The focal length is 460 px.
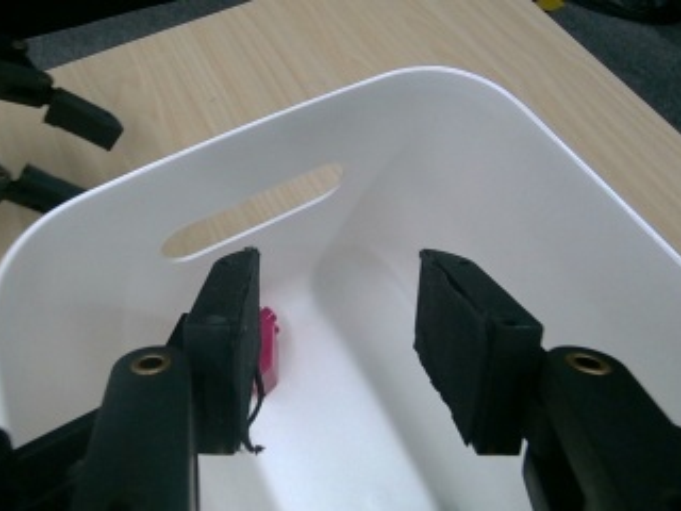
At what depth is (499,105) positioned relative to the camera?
167mm

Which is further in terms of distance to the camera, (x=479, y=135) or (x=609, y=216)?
(x=479, y=135)

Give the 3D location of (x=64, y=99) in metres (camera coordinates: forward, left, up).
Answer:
(0.245, 0.155, 0.088)

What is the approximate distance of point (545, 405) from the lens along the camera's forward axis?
0.225ft

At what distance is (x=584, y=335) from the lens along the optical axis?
185 mm

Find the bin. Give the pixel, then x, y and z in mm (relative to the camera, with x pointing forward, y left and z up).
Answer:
[507, 192], at (184, -64, 24)

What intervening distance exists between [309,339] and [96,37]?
838 mm

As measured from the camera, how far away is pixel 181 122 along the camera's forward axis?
0.333 m

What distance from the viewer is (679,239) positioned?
0.328 meters

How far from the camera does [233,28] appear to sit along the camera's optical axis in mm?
379

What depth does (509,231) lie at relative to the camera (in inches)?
7.61

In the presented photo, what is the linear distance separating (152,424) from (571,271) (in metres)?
0.163

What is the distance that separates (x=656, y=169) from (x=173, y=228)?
0.347 meters

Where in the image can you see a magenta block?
(269, 345)

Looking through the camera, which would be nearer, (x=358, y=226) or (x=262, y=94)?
(x=358, y=226)

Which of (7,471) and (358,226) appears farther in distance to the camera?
(358,226)

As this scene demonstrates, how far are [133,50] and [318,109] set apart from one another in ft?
0.927

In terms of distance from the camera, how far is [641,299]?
6.16 inches

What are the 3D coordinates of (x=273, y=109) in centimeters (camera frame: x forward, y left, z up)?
(34.5, 5.1, 11.0)
